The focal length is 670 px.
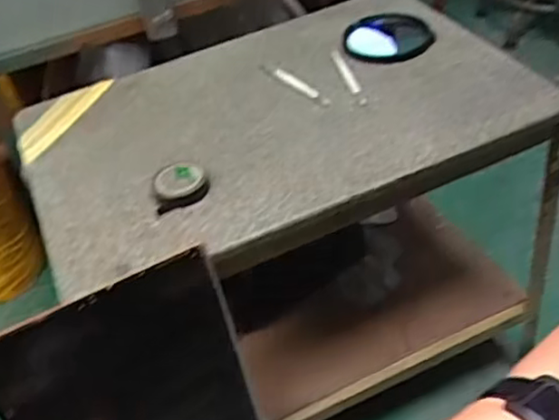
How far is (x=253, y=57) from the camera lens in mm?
948

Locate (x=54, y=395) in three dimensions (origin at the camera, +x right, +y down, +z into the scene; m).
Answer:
(-0.232, 0.191, 0.695)

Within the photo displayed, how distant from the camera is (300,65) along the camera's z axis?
92.1 centimetres

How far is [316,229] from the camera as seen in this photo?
72.0 cm

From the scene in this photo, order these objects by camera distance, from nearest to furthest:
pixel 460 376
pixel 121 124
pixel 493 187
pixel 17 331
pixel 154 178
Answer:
1. pixel 17 331
2. pixel 154 178
3. pixel 121 124
4. pixel 460 376
5. pixel 493 187

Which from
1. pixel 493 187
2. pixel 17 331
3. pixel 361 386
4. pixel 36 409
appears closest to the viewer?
pixel 17 331

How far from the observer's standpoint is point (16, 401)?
2.161 ft

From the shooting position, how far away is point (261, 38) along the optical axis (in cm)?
100.3

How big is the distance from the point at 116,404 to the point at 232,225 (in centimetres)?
24.3

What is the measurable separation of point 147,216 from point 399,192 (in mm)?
279

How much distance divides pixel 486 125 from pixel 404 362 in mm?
381

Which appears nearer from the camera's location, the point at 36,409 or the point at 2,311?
the point at 36,409

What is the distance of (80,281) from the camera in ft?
2.157

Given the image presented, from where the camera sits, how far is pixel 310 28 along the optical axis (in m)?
1.029

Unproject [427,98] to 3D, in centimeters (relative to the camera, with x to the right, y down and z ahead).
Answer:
(18.9, -14.3, 85.9)

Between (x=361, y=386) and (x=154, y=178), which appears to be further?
(x=361, y=386)

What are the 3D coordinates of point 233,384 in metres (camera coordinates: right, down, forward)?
(-0.055, 0.209, 0.805)

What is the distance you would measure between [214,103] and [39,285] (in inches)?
28.19

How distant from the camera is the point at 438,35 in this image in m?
0.957

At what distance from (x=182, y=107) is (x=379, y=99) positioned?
9.92 inches

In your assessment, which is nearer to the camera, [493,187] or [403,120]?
[403,120]

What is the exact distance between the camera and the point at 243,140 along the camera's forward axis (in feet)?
2.653

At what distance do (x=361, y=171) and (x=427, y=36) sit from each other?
32.7 cm
